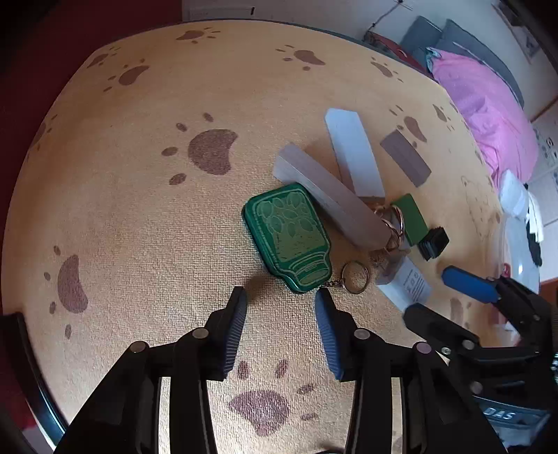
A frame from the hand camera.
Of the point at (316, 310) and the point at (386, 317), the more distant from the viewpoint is the point at (386, 317).
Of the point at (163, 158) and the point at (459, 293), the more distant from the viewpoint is the point at (459, 293).
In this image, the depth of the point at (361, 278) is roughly 15.0 centimetres.
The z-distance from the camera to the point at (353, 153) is 15.7 centimetres.
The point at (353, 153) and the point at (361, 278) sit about 9.9 centimetres from each other.
